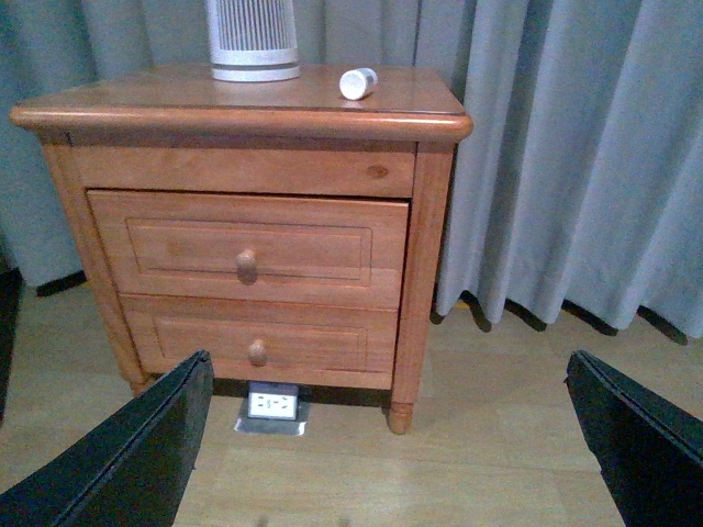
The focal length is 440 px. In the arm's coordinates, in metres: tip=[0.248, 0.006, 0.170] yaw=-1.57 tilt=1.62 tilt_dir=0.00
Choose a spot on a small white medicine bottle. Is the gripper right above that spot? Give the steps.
Small white medicine bottle: pixel (357, 83)
Where the gripper would land: below the image
Offset right in the image ≈ -0.002 m
Offset up in the image ≈ 0.426 m
Image right, in the arm's axes = (cos(yaw), sin(yaw)) = (cos(-1.57), sin(-1.57)) = (0.001, -1.000)
Image up, in the arm's axes = (-sin(yaw), cos(yaw)) = (1.000, 0.001)
Move = offset right · image right + offset up · image up = -0.002 · (0.001, -1.000) + 0.426 · (1.000, 0.001) = (0.426, 0.002) m
Target = tip + move = (0.248, 0.006) + (0.426, 0.002) = (0.674, 0.008) m
Distance to move = √(0.426² + 0.002²) = 0.426 m
Lined up (within 0.02 m)? 0.426 ≥ 0.02, so no
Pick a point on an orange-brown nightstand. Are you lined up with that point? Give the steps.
Orange-brown nightstand: pixel (428, 220)
Where the gripper would land: below the image
Offset right in the image ≈ 0.075 m
Offset up in the image ≈ 0.380 m
Image right, in the arm's axes = (cos(yaw), sin(yaw)) = (cos(-1.57), sin(-1.57)) = (0.001, -1.000)
Image up, in the arm's axes = (-sin(yaw), cos(yaw)) = (1.000, 0.001)
Move = offset right · image right + offset up · image up = 0.075 · (0.001, -1.000) + 0.380 · (1.000, 0.001) = (0.380, -0.075) m
Target = tip + move = (0.248, 0.006) + (0.380, -0.075) = (0.628, -0.069) m
Distance to move = √(0.380² + (-0.075)²) = 0.387 m
Lined up (within 0.02 m)? 0.387 ≥ 0.02, so no
